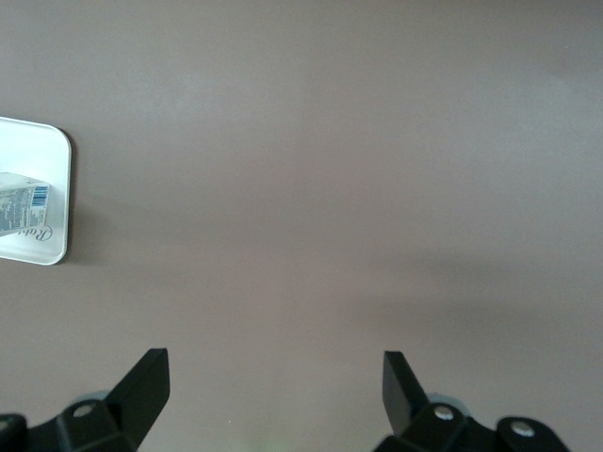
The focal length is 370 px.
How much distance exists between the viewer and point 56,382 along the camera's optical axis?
0.633 metres

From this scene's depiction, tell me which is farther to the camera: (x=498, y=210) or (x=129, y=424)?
(x=498, y=210)

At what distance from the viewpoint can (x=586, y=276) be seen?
0.559 meters

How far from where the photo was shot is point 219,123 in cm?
53.9

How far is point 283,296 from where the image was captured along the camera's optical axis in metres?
0.586

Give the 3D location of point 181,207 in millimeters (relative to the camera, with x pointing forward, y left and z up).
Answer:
(566, 190, 31)

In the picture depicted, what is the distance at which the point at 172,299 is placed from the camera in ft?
1.953

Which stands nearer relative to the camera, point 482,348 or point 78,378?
point 482,348

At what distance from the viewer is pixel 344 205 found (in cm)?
55.5

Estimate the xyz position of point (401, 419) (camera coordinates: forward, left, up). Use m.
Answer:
(0.119, -0.032, -0.063)

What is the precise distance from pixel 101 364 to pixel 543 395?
0.747 meters

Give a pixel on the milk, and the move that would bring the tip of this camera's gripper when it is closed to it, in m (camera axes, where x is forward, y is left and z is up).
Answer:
[21, 212], offset (0.365, 0.403, 0.082)

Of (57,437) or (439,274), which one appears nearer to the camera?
(57,437)

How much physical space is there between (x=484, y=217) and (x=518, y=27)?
0.877 feet

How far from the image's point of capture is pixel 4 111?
549mm

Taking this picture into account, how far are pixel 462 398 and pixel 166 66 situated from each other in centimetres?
70.4

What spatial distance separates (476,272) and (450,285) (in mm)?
44

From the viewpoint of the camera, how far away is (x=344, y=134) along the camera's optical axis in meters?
0.535
